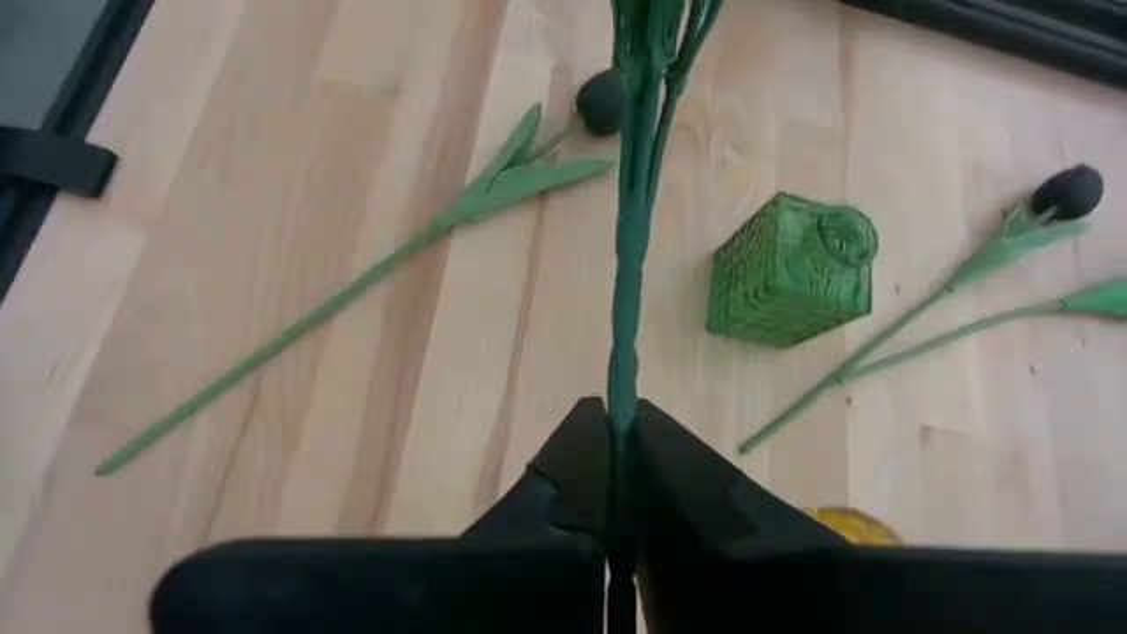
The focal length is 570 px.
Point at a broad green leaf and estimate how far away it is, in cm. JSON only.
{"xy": [530, 178], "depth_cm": 31.4}
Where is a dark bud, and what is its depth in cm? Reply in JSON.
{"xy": [1066, 196], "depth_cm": 37.7}
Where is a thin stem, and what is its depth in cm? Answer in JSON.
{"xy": [1043, 309], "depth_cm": 37.0}
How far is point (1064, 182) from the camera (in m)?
0.378
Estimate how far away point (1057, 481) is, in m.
0.336
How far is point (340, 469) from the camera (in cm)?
25.8
